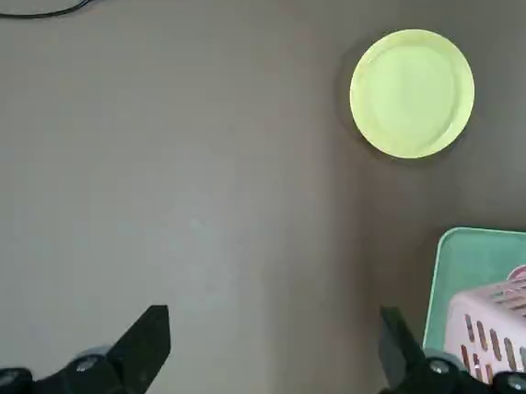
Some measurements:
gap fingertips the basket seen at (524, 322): 26 cm
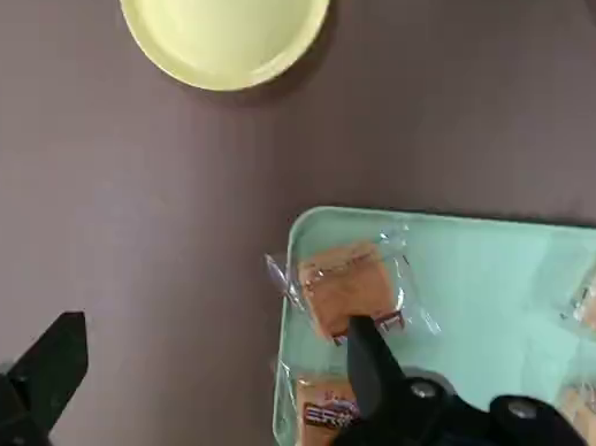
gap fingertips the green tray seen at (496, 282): 36 cm
